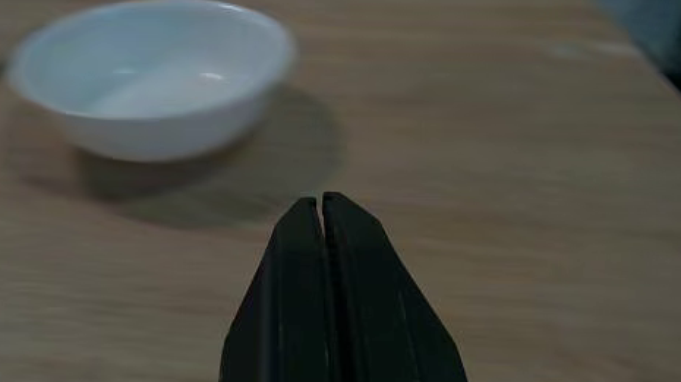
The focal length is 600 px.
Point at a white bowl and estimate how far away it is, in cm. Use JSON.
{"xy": [147, 78], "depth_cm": 38.9}
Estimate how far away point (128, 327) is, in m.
0.235
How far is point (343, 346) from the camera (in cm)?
7.2
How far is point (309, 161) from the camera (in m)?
0.325
